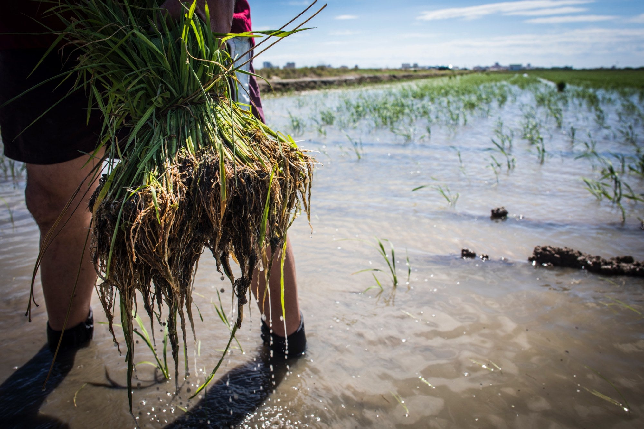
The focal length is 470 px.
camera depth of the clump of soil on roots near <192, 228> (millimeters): 765
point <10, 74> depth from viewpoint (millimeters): 968
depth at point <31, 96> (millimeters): 971
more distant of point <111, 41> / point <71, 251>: point <71, 251>
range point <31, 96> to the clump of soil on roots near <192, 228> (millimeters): 511
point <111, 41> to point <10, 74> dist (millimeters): 344
